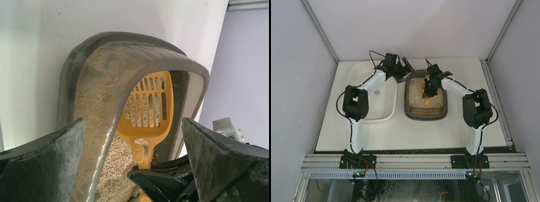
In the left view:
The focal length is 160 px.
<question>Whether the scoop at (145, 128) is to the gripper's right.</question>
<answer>Yes</answer>
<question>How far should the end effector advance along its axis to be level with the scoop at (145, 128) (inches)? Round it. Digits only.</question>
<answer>2</answer>
